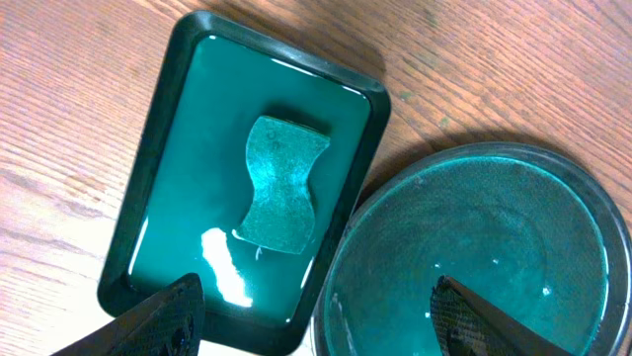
1. How much more must the gripper move forward for its fingers to be level with the green sponge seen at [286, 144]? Answer in cm. Round it.
19 cm.
2. How far does the green sponge sit to either side of the jaws? Answer in cm. Round it.
Left: 3 cm.
